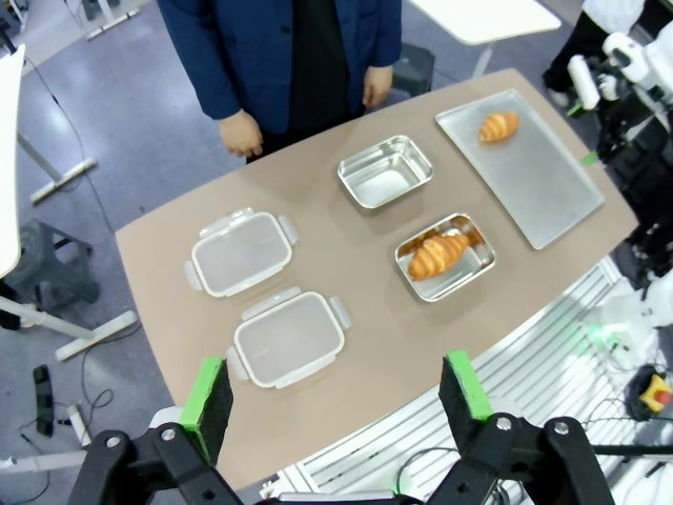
<question>I need the actual distance from the filled container near (480,258) to pixel (333,134), not the on-screen one. Tell me briefly.</question>
<answer>I get 43cm.</answer>
<question>Pick the nearer of pixel (150,390) and pixel (510,295). Tell me briefly.</question>
<answer>I'd say pixel (510,295).</answer>
<question>Where along the depth axis is the filled container near (480,258), counting from the camera? Tell me briefly.</question>
<answer>About 75cm from the camera.</answer>
<question>How far into the scene is pixel (462,136), counting from the camera? Tell me briefly.</question>
<answer>Depth: 88cm.</answer>
<question>Which of these is closer to the viewer: pixel (69,450) or pixel (333,134)? Tell me briefly.</question>
<answer>Pixel (333,134).</answer>
<question>If you stretched a string from pixel (462,136) straight to pixel (74,120), how long would it be? Tell me briefly.</question>
<answer>Straight line: 238cm.</answer>
<question>Tell me how far into the scene pixel (60,189) sits, measured from the camera. Tell me briefly.</question>
<answer>179cm from the camera.</answer>
<question>How far does the camera sit from pixel (74,120)? Tell me briefly.</question>
<answer>Approximately 196cm.</answer>
